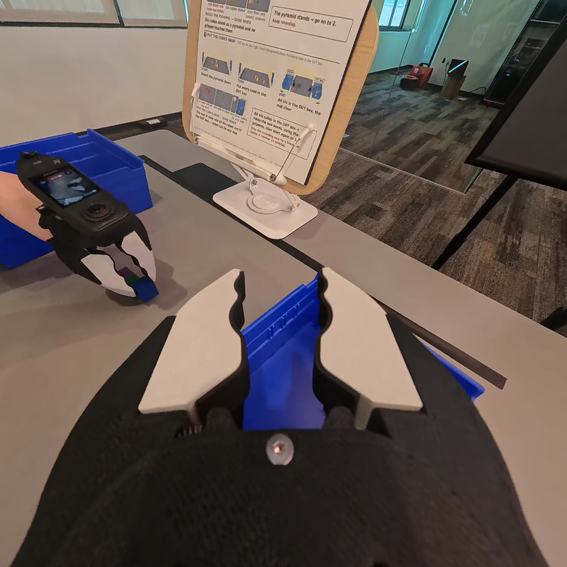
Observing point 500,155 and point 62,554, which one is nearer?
point 62,554

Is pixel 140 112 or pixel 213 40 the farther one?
pixel 140 112

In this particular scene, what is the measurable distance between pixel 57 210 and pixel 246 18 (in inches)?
15.06

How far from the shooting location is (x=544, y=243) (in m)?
1.838

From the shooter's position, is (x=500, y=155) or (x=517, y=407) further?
(x=500, y=155)

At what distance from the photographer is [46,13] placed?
184.3cm

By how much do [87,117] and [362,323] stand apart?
3350 millimetres

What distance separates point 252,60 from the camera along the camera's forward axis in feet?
1.198

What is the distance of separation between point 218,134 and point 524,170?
72.0 centimetres

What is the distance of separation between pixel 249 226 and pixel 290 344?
0.292m

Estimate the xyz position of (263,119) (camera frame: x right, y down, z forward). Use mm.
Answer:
(-33, -265, 385)

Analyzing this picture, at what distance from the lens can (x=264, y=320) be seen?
26.7 cm

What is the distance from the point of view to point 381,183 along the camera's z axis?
2.269 metres

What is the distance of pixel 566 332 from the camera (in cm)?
129.9

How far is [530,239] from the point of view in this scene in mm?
1858

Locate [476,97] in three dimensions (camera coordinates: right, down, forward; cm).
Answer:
(402.7, -388.6, 495.7)

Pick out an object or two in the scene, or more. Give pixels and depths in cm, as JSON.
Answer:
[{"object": "wooden stand", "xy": [353, 77], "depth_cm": 30.7}, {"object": "ribbed blue plastic bin", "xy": [285, 362], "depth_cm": 33.8}, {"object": "smooth grey table", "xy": [199, 233], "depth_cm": 49.8}]

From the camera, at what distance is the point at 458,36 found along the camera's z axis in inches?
185.38
